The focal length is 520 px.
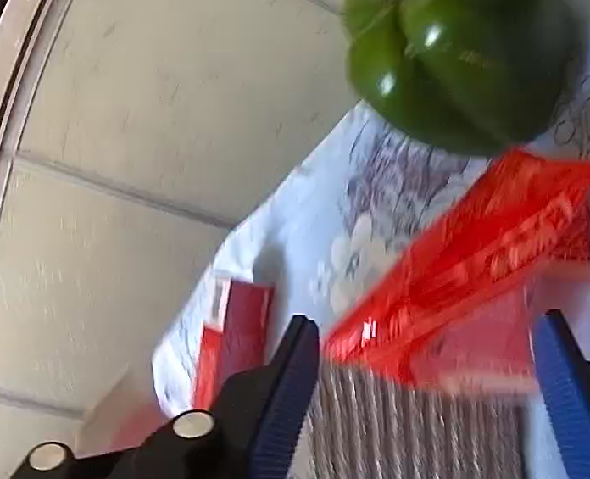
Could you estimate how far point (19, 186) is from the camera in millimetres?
690

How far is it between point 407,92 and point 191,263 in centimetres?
70.4

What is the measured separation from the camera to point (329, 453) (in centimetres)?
19.0

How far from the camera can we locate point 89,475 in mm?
76

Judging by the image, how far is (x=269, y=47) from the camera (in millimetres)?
782

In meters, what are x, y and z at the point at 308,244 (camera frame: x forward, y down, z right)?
(0.320, 0.003, 0.008)

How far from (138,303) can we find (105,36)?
0.405m

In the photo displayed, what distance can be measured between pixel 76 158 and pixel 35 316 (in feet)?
0.832

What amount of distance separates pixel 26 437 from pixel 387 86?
0.898m

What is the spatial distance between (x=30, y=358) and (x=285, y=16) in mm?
682

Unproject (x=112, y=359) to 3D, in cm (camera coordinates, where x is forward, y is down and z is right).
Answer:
(82.2, 19.8, -31.2)

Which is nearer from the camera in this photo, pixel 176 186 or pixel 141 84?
pixel 141 84

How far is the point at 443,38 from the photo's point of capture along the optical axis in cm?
14.6

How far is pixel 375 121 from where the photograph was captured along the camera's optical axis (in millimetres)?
267

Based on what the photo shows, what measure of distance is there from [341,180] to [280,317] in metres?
0.102

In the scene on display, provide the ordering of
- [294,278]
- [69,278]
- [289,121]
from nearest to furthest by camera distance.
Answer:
1. [294,278]
2. [69,278]
3. [289,121]

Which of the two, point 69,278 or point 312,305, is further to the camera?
point 69,278

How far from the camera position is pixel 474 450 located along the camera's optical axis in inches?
6.74

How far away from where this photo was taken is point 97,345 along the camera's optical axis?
0.804 metres

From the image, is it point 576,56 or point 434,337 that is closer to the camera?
point 434,337

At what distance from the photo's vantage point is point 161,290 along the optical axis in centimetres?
82.8

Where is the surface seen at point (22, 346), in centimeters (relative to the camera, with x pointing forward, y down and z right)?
(75.0, 17.4, -44.8)

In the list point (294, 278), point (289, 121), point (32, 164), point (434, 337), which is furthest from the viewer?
point (289, 121)
